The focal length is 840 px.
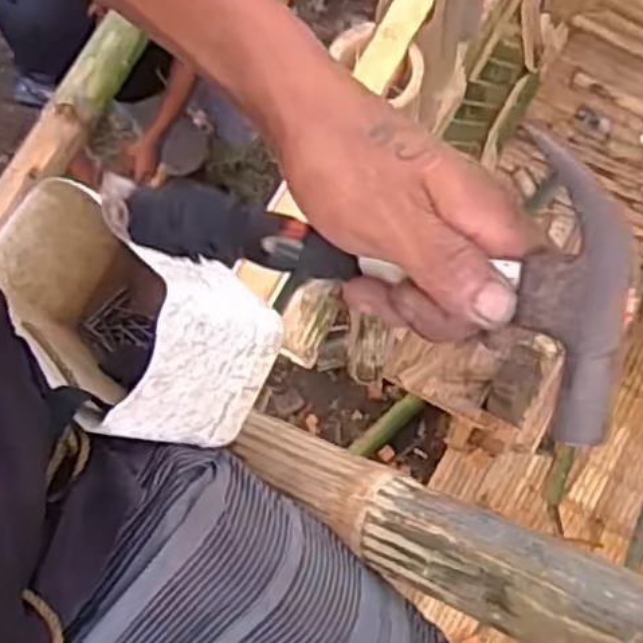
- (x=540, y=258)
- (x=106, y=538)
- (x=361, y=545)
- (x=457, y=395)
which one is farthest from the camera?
(x=457, y=395)

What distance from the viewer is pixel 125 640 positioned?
0.49m

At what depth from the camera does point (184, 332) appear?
519mm

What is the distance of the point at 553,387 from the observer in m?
2.07

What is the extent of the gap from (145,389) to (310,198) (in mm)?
233

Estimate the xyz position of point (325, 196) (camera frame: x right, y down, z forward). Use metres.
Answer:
(0.002, -0.044, 0.312)

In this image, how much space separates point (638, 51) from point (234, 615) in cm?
218.8

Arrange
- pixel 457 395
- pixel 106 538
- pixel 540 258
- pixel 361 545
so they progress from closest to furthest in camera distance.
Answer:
pixel 540 258
pixel 106 538
pixel 361 545
pixel 457 395

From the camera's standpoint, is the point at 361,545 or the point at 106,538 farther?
the point at 361,545

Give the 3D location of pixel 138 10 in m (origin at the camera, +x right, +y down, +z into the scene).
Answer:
(-0.068, -0.116, 0.344)

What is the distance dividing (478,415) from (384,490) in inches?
64.86

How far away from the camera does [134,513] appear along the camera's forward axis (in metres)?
0.52

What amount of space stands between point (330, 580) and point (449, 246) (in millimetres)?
295

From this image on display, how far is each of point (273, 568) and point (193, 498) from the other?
6.7 centimetres

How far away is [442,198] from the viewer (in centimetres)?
31.0

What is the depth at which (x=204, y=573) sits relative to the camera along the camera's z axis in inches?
20.08

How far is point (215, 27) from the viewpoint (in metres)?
0.33

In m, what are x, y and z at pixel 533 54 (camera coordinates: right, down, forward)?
(0.547, -0.672, 2.232)

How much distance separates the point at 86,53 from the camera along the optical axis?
1064 millimetres

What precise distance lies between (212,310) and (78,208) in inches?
7.14

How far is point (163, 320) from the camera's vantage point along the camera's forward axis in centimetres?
51.2

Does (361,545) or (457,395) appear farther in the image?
(457,395)

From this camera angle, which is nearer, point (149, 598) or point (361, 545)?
point (149, 598)
